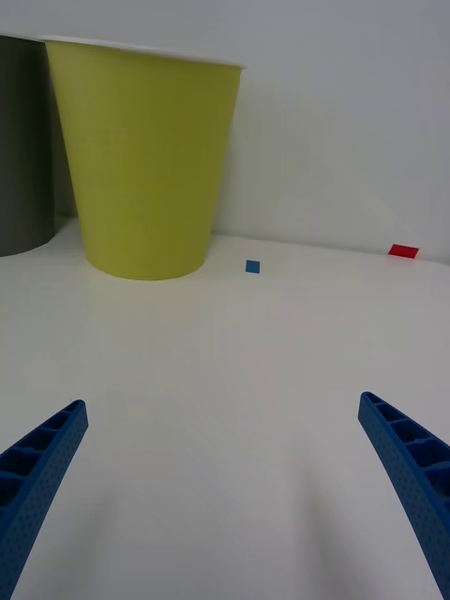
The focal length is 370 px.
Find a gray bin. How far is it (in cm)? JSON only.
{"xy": [27, 213], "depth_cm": 44.4}
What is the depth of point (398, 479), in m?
0.107
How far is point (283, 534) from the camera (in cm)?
20.3
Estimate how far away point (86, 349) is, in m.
0.319
